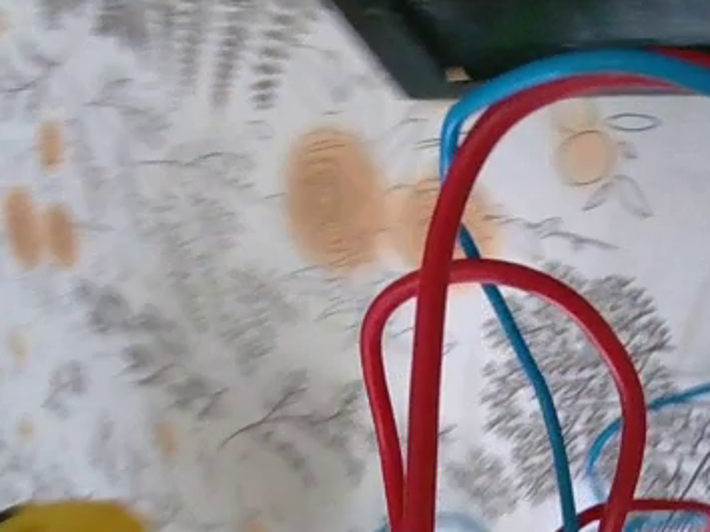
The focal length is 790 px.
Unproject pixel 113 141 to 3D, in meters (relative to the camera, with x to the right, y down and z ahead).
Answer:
(-0.092, -0.047, 0.304)

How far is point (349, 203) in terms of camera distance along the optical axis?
0.712 ft

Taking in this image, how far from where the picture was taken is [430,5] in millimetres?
132

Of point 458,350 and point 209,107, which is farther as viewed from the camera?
point 209,107

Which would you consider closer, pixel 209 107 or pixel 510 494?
pixel 510 494

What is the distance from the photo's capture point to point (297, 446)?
9.87 inches

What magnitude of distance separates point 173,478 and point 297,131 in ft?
0.524

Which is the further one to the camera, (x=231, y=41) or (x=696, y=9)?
(x=231, y=41)

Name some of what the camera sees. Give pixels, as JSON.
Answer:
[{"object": "red cable", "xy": [426, 416]}]

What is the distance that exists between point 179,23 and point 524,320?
0.155 metres

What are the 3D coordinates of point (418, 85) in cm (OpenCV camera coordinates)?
(1.2, -3.4, 15.0)

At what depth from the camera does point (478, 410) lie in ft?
0.641

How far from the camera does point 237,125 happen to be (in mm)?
247

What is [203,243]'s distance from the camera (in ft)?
0.890

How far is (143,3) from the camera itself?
10.80 inches

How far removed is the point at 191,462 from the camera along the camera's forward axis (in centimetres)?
30.0

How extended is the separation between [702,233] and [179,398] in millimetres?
209

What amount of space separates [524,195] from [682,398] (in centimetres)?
5.6
